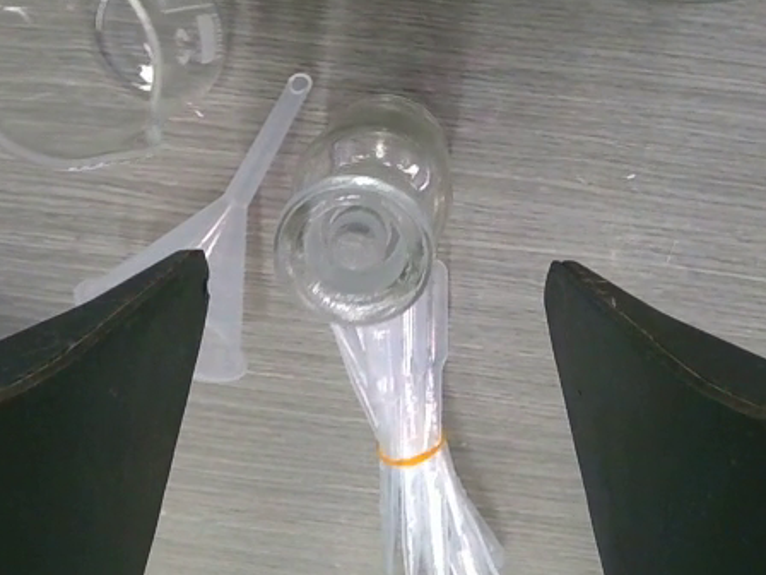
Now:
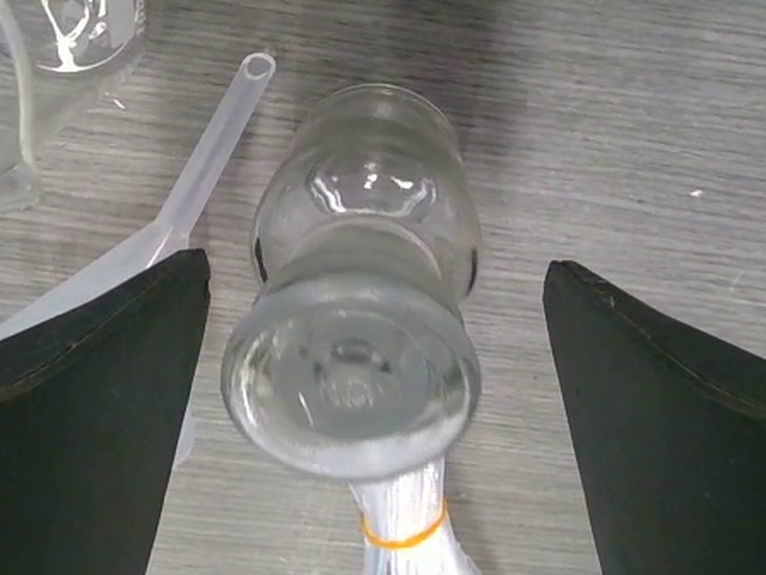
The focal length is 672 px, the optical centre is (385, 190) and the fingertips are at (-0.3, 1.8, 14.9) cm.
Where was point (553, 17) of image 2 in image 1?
[511, 44]
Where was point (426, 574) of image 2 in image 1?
[429, 495]
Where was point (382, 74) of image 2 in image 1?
[388, 88]
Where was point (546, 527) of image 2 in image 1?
[535, 476]
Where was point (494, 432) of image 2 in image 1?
[487, 383]
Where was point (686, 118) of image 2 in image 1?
[617, 118]
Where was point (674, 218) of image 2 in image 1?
[616, 197]
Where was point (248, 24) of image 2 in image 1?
[293, 54]
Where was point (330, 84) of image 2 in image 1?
[351, 96]
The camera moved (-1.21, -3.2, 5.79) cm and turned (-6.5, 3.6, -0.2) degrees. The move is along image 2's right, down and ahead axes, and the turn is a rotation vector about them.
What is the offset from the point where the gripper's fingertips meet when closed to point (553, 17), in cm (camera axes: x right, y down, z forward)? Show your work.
In image 1: (511, 44)
Lens distortion: small
With the camera's turn undone = (511, 44) rotated by (6.5, -3.6, 0.2) degrees = (472, -36)
Shift in x = 472 - 553 = -81 px
Pixels from centre = 472 - 385 = 87 px
Depth = (focal length * move right - pixels from centre * move ahead) / shift = (672 * (-1.21) - 87 * 5.79) / (-81) = (-813.12 - 503.73) / (-81) = -1316.85 / (-81) = 16.3 cm
Right of the camera = (x - centre x) * depth / focal length = (553 - 385) * 16.3 / 672 = 4.1 cm
Down from the camera = (y - centre y) * depth / focal length = (17 - 190) * 16.3 / 672 = -4.2 cm
From the fingertips = (right, down, depth) - fingertips = (4.1, -4.2, 16.3) - (-0.3, 1.8, 14.9) = (4.4, -6.0, 1.4) cm
Between the fingers? no
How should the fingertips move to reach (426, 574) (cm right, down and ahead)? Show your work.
In image 1: (429, 495)
Lens distortion: small
With the camera's turn undone = (429, 495) rotated by (6.5, -3.6, 0.2) degrees = (385, 407)
Shift in y = 407 - 574 = -167 px
Pixels from centre = 407 - 190 = 217 px
Depth = (focal length * move down - pixels from centre * move ahead) / shift = (672 * (-3.2) - 217 * 5.79) / (-167) = (-2150.4 - 1256.43) / (-167) = -3406.83 / (-167) = 20.4 cm
Right of the camera ~ 1.3 cm
Down from the camera ~ 11.8 cm
From the fingertips = (right, down, depth) - fingertips = (1.3, 11.8, 20.4) - (-0.3, 1.8, 14.9) = (1.6, 10.0, 5.5) cm
Between the fingers? no
